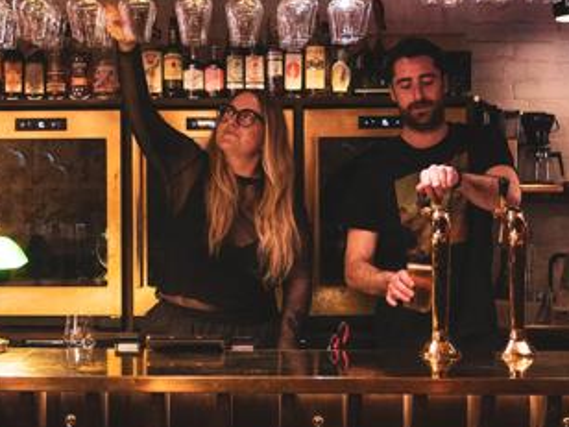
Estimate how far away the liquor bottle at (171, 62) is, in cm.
455.1
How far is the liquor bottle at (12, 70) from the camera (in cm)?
461.3
